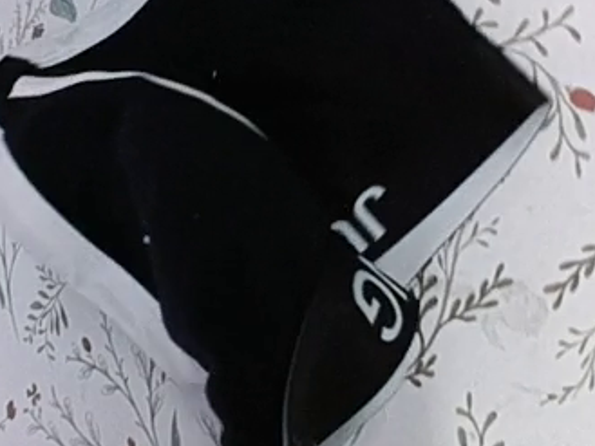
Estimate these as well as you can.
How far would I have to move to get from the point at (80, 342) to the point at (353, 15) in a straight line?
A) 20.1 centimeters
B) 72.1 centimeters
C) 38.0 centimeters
A) 20.1 centimeters
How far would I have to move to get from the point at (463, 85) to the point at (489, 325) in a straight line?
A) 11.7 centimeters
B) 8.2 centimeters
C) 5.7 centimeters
B) 8.2 centimeters
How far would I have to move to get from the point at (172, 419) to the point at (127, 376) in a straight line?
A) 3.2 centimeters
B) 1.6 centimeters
A) 3.2 centimeters
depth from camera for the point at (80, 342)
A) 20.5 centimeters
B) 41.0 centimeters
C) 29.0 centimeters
C) 29.0 centimeters
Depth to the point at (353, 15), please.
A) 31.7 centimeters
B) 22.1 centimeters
B) 22.1 centimeters
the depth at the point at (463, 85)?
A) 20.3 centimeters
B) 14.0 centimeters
A) 20.3 centimeters
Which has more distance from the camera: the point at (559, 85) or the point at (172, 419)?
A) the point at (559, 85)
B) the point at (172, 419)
B) the point at (172, 419)
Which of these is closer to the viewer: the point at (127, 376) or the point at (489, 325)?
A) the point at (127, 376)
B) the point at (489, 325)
B) the point at (489, 325)
